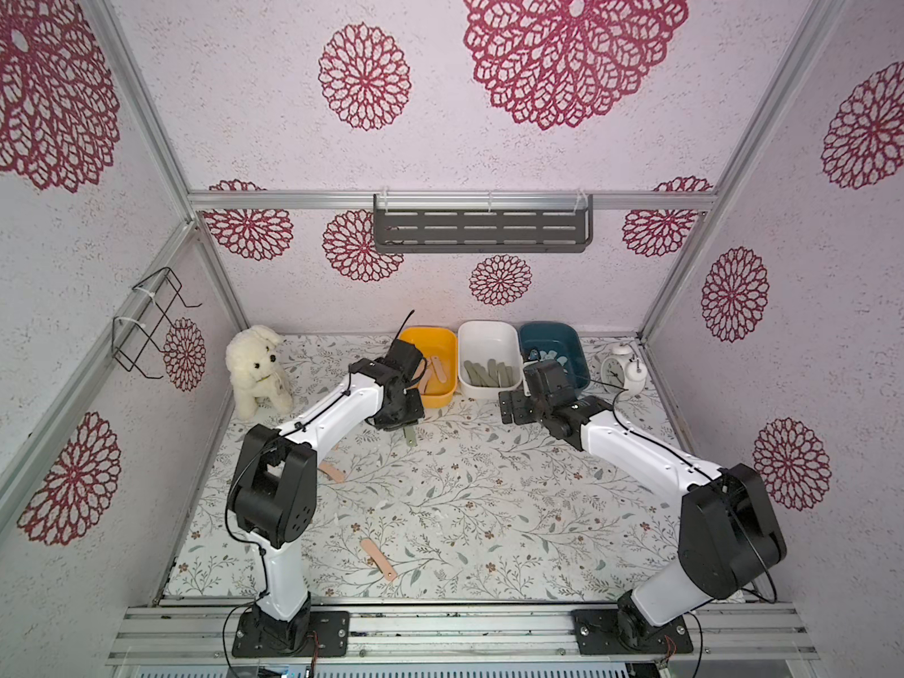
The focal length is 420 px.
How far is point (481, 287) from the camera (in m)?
1.168
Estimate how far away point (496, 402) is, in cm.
109.2
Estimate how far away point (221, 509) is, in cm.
90.8
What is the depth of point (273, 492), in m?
0.516
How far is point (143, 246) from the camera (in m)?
0.832
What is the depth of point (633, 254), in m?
1.081
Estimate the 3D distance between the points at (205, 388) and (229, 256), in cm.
33.9
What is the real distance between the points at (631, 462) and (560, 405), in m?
0.161
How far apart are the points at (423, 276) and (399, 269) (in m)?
0.067
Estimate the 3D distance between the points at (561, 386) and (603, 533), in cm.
38.6
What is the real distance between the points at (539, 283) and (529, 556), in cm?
70.1
